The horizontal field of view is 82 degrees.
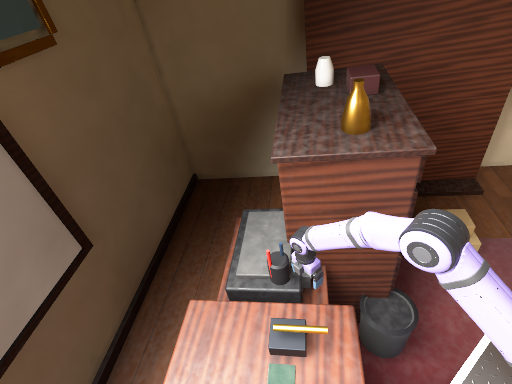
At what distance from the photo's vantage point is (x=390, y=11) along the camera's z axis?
6.586 feet

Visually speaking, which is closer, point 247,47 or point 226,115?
point 247,47

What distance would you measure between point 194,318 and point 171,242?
1.545 metres

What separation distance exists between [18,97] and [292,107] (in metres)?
1.322

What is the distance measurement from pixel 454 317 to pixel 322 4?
7.301 feet

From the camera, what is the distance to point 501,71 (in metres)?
2.155

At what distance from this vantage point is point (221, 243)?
2.652 metres

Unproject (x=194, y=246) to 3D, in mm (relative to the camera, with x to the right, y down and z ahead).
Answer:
(-556, 493, 2672)

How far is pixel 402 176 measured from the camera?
1165mm

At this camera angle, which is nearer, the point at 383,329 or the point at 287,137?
the point at 287,137

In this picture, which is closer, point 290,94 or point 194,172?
point 290,94

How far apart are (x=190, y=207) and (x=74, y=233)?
1.569 meters

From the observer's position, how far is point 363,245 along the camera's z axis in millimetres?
732

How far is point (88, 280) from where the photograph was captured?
1.806 meters

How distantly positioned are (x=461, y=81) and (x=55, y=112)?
2.746m

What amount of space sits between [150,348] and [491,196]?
119.52 inches

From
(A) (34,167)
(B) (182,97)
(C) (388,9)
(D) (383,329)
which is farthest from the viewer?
(B) (182,97)

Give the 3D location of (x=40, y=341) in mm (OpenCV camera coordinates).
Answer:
(-1079, 748, 1480)

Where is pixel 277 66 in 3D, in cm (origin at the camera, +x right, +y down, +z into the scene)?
(18.7, -109.0, 256.8)

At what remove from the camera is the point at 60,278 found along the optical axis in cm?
149.1

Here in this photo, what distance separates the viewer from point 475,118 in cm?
239.4

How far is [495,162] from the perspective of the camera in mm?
2888

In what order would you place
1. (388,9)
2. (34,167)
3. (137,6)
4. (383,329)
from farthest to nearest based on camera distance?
(137,6)
(388,9)
(383,329)
(34,167)
